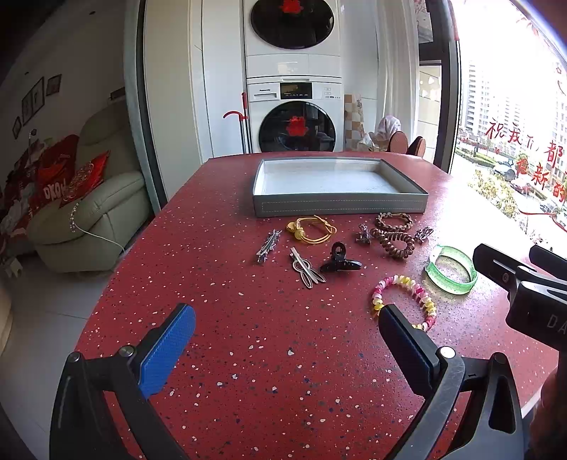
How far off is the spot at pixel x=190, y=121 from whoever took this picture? Approximately 903mm
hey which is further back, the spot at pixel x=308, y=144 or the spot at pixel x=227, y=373 The spot at pixel x=308, y=144
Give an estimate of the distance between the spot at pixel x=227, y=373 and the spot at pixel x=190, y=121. Approximately 1129mm
